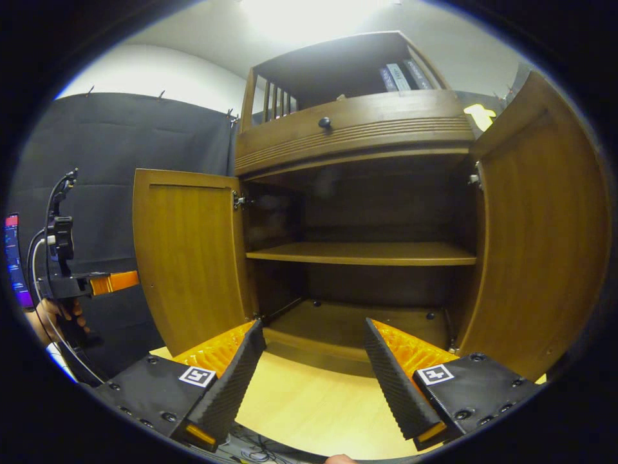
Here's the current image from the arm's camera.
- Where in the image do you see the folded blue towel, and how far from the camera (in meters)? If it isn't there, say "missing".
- missing
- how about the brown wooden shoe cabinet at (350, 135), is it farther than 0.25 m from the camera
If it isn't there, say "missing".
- Yes.
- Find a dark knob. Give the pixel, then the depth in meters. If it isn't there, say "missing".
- (324, 122), 0.391 m
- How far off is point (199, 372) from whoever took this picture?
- ~0.060 m.
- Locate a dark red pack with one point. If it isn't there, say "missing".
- missing
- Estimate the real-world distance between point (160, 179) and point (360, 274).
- ~0.691 m.
